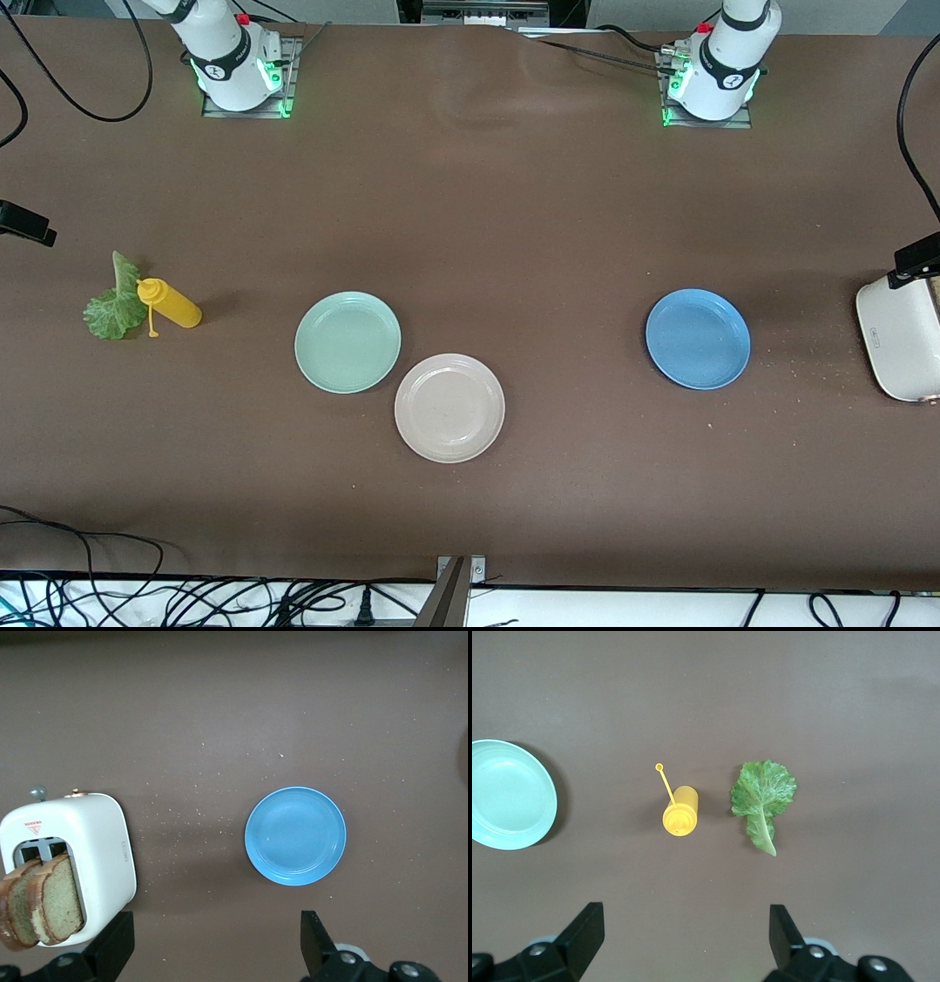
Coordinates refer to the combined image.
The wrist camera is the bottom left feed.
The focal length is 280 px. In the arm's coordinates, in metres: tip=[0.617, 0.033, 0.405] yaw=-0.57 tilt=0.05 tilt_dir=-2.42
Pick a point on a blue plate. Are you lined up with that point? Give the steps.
Blue plate: pixel (296, 836)
Going straight down, the gripper lands at: (234, 812)
Offset right in the picture ≈ 0.122 m
Offset up in the picture ≈ -0.051 m
Picture right, in the arm's axes = (cos(yaw), sin(yaw)) = (cos(-0.57), sin(-0.57)) = (0.842, -0.540)
Picture up, in the arm's axes = (-sin(yaw), cos(yaw)) = (0.540, 0.842)
Move = offset right * picture right + offset up * picture up = 0.122 * (0.842, -0.540) + (-0.051) * (0.540, 0.842) = (0.075, -0.109) m
Target = tip + move = (0.617, 0.033) + (0.075, -0.109) = (0.692, -0.076) m
Length of the move = sqrt(0.075^2 + (-0.109)^2) = 0.132 m
Lined up (within 0.02 m)? 0.132 >= 0.02, so no
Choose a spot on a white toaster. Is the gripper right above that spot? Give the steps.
White toaster: pixel (96, 850)
Going straight down, the gripper lands at: (234, 812)
Offset right in the picture ≈ -0.208 m
Offset up in the picture ≈ -0.033 m
Picture right, in the arm's axes = (cos(yaw), sin(yaw)) = (cos(-0.57), sin(-0.57)) = (0.842, -0.540)
Picture up, in the arm's axes = (-sin(yaw), cos(yaw)) = (0.540, 0.842)
Move = offset right * picture right + offset up * picture up = -0.208 * (0.842, -0.540) + (-0.033) * (0.540, 0.842) = (-0.193, 0.085) m
Target = tip + move = (0.617, 0.033) + (-0.193, 0.085) = (0.424, 0.118) m
Length of the move = sqrt((-0.193)^2 + 0.085^2) = 0.211 m
Lined up (within 0.02 m)? 0.211 >= 0.02, so no
